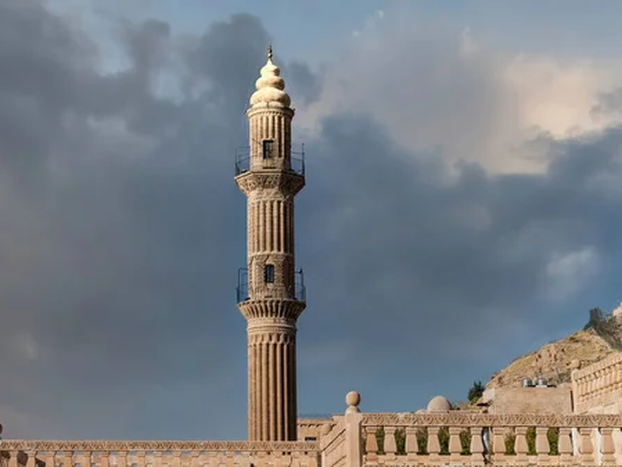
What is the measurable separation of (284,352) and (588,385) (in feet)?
58.3

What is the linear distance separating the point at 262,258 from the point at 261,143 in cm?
387

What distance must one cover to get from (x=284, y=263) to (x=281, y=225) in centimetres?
126

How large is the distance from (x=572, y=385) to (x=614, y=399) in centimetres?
243

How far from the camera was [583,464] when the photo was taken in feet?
50.6

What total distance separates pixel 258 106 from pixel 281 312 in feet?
23.3

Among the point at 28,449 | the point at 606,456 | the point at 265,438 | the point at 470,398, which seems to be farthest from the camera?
the point at 470,398

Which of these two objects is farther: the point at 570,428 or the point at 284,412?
the point at 284,412

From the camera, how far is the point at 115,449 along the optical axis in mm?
20100

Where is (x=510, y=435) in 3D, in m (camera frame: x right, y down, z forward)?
(4.04, 4.10, 26.08)

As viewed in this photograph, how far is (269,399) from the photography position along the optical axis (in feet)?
131

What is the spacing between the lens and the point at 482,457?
15.6 metres

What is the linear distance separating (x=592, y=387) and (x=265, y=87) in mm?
21870

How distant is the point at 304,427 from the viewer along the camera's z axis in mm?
42695

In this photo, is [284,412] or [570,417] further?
[284,412]

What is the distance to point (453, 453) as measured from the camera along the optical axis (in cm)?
1564

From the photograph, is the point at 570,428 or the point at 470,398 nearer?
the point at 570,428

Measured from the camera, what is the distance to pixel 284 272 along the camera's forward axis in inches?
1616

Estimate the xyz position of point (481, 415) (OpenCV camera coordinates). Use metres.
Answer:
(2.07, 2.21, 15.67)

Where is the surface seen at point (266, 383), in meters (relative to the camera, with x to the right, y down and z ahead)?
(-1.40, 4.71, 40.38)

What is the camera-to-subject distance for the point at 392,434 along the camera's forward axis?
1560 centimetres

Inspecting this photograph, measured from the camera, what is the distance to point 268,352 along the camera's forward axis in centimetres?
4045

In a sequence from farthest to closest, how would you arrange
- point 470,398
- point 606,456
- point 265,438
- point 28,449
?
point 470,398
point 265,438
point 28,449
point 606,456
